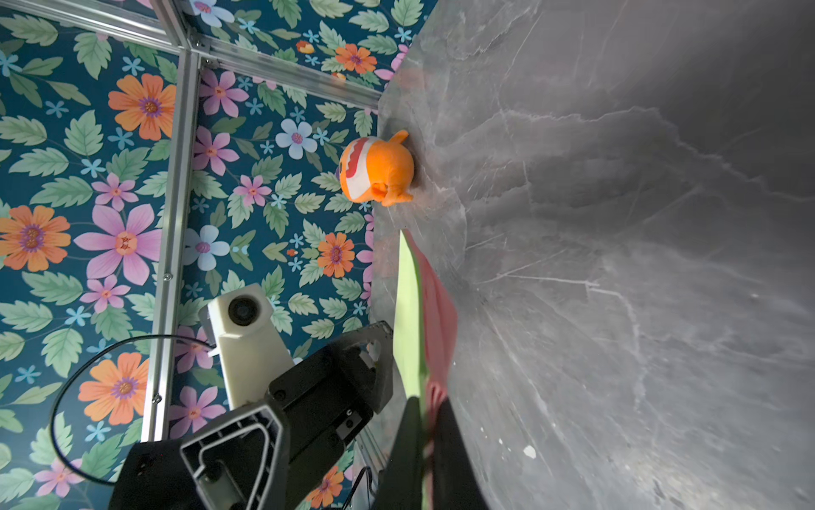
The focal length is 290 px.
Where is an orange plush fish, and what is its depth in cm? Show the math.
Pixel: (375, 171)
Opposite edges: (369, 136), (381, 203)
Span in pixels = sqrt((381 - 369)^2 + (203 - 136)^2) = 68 px
Real span: about 11.3 cm
Depth = focal length * real span / span in pixels = 290 * 11.3 / 68 = 48.2 cm
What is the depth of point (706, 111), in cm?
14.4
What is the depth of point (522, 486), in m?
0.237
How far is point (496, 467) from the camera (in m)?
0.265
